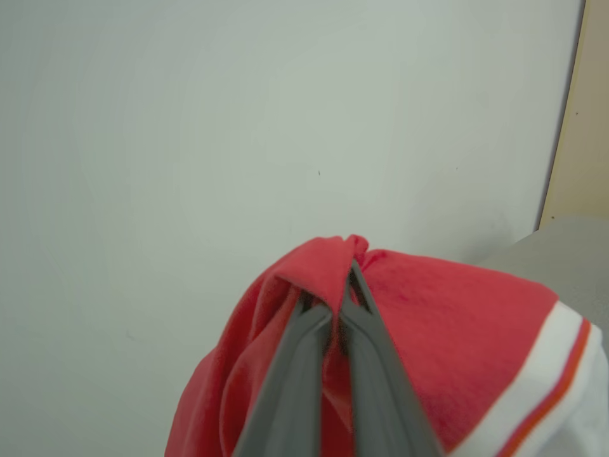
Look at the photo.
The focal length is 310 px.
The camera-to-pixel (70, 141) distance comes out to 0.44 meters.
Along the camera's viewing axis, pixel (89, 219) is 0.47 meters out.
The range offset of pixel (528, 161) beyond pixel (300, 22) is 0.65 meters.
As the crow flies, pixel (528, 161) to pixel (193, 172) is 1.32 meters.
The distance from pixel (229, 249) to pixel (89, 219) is 0.23 meters.
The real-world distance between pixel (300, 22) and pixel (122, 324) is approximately 0.62 meters.
